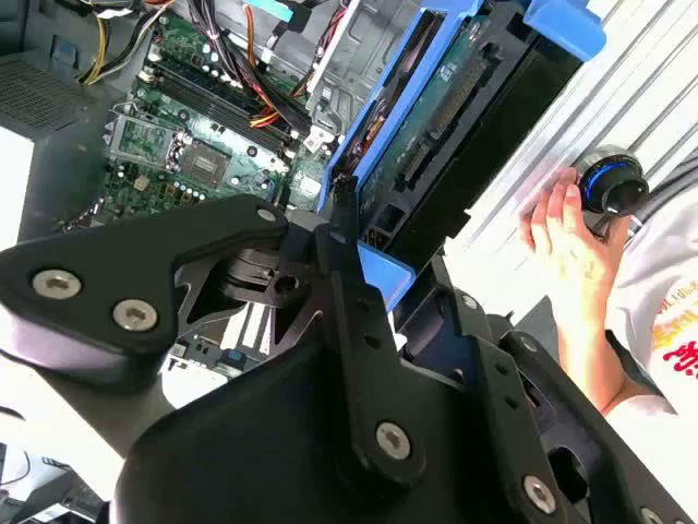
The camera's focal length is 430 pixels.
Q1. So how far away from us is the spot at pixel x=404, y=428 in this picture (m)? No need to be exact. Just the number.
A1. 0.07

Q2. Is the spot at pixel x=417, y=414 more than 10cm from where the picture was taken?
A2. No.

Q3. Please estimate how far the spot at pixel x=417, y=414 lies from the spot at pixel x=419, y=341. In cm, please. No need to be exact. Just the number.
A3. 6

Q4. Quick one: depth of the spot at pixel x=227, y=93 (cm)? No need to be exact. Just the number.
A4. 41

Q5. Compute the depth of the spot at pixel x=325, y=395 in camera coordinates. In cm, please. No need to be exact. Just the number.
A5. 7

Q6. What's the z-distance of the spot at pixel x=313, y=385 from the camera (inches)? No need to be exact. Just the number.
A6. 3

